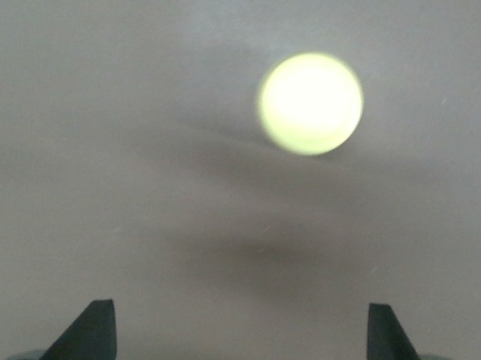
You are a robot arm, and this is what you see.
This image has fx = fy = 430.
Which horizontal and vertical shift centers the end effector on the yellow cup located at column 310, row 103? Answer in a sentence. The end effector points straight at the yellow cup located at column 310, row 103 after shifting 31 mm to the right and 80 mm up.
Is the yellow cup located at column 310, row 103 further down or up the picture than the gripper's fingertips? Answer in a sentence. The yellow cup located at column 310, row 103 is further up in the picture.
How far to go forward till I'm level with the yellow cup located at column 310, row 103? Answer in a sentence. The remaining forward travel before the fingers are even with the yellow cup located at column 310, row 103 is 80 mm.
